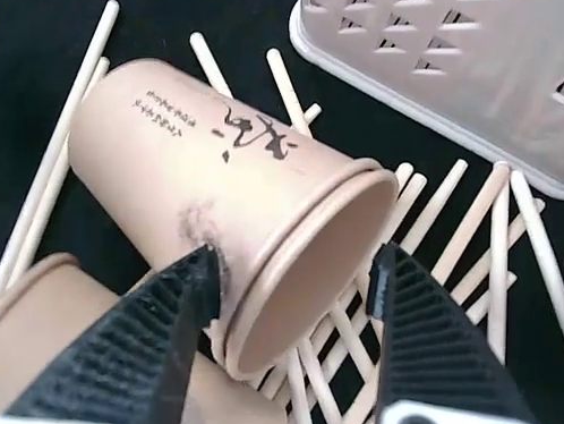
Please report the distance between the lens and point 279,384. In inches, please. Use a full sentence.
Looking through the camera, point 279,384 is about 7.7 in away.
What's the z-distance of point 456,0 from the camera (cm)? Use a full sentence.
Relative to the camera, point 456,0 sits at a depth of 15.0 cm.
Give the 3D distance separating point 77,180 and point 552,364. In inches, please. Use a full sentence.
The real-world distance between point 77,180 and point 552,364 is approximately 7.8 in.
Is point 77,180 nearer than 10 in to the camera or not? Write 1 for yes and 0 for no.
1
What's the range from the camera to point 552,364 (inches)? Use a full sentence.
Point 552,364 lies at roughly 7.8 in from the camera.
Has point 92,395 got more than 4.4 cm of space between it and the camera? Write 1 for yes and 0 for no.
1
